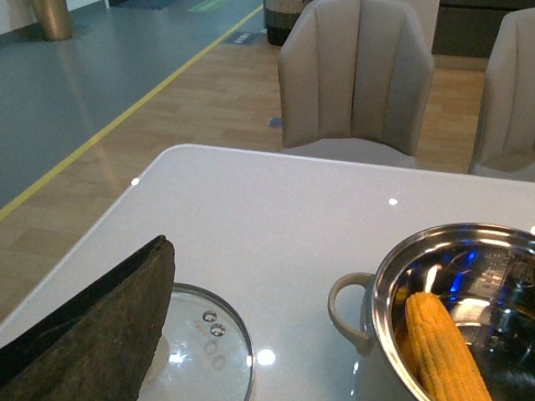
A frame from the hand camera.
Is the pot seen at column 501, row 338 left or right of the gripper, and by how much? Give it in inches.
Right by 7.3 in.
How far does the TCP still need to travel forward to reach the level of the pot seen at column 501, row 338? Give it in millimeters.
~221 mm.
